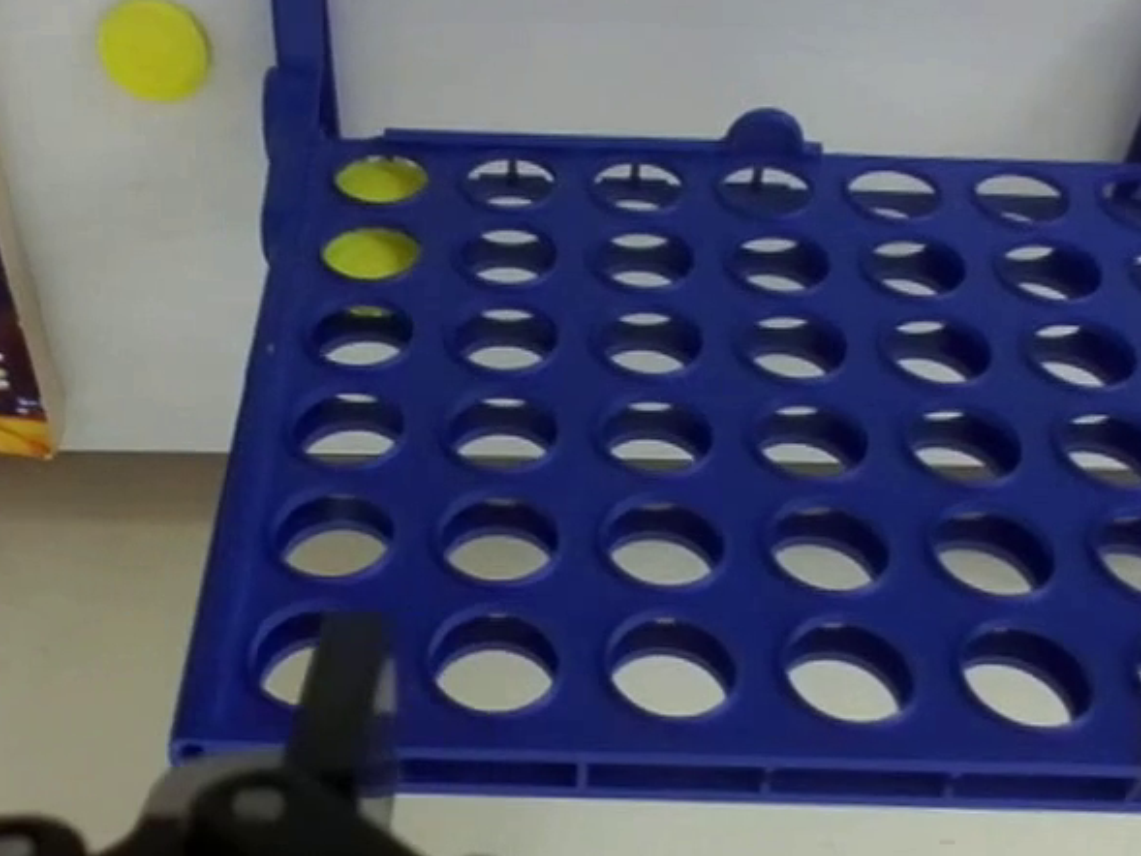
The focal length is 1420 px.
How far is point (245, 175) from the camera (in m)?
0.460
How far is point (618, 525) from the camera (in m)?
0.305
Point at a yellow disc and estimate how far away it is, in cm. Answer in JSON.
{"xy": [148, 39], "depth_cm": 42.3}
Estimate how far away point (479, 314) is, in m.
0.344
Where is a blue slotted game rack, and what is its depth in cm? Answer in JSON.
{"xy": [948, 368], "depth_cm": 35.1}
